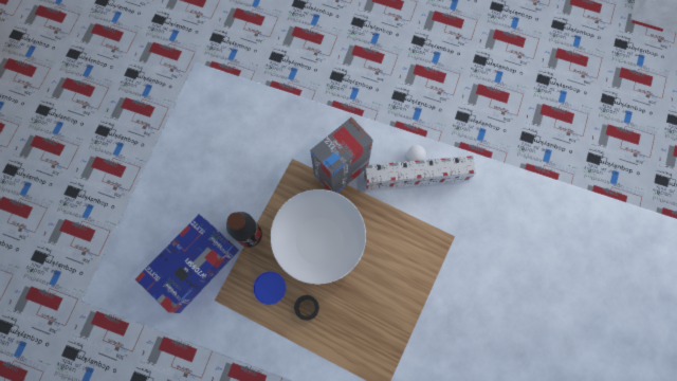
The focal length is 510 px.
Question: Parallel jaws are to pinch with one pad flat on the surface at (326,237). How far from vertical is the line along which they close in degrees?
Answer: roughly 0 deg

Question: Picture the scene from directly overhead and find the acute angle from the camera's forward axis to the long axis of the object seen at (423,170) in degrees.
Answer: roughly 85 deg

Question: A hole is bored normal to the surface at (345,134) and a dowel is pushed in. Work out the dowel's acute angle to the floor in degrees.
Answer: roughly 90 deg

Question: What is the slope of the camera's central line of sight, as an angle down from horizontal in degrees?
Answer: roughly 75 deg

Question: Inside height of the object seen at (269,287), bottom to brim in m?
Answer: roughly 0.007 m

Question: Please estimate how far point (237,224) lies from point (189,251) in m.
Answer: roughly 0.131 m

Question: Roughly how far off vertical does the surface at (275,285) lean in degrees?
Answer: roughly 90 deg

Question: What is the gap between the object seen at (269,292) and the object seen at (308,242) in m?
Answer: roughly 0.037 m

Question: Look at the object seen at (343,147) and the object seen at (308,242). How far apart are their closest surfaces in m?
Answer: roughly 0.007 m

